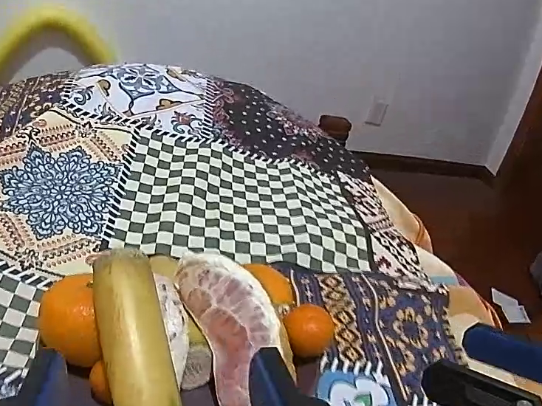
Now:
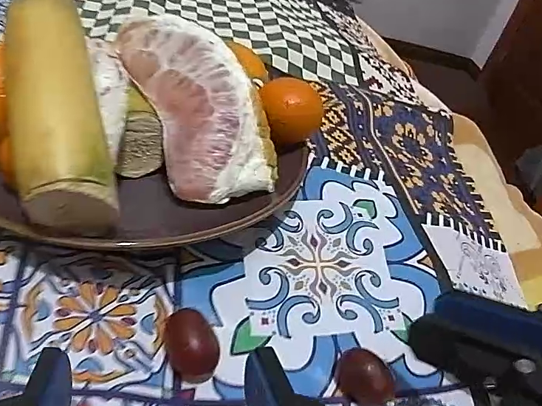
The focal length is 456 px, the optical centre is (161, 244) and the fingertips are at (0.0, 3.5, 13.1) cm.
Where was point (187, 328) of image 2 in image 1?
out of view
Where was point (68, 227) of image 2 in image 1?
out of view
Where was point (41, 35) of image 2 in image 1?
[131, 303]
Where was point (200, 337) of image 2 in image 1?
out of view
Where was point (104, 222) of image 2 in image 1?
out of view
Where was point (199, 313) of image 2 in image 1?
out of view
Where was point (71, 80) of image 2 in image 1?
[156, 345]
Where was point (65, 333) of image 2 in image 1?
out of view
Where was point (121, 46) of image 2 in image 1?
[179, 281]
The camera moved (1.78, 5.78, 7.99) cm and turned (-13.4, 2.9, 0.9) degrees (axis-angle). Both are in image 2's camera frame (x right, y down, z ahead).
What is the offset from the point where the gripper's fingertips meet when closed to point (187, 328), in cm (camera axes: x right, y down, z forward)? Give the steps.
In image 1: out of view, so can't triangulate
Depth by eye ≈ 16.3 cm
Right of the camera = (x - centre x) · depth / focal length = (187 - 161) · 16.3 / 456 = 0.9 cm
Down from the camera = (y - centre y) · depth / focal length = (328 - 244) · 16.3 / 456 = 3.0 cm
From the fingertips = (right, down, depth) - fingertips = (0.9, 3.0, 16.3) - (0.0, 3.5, 13.1) = (0.9, -0.5, 3.2) cm
If I closed now, would that point be between the fingertips? no
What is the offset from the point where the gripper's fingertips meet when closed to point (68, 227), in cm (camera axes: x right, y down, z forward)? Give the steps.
In image 1: out of view, so can't triangulate
Depth by eye ≈ 16.3 cm
Right of the camera = (x - centre x) · depth / focal length = (68 - 161) · 16.3 / 456 = -3.3 cm
Down from the camera = (y - centre y) · depth / focal length = (227 - 244) · 16.3 / 456 = -0.6 cm
From the fingertips = (right, down, depth) - fingertips = (-3.3, -0.6, 16.3) - (0.0, 3.5, 13.1) = (-3.3, -4.1, 3.2) cm
If I closed now, would that point be between the fingertips? no
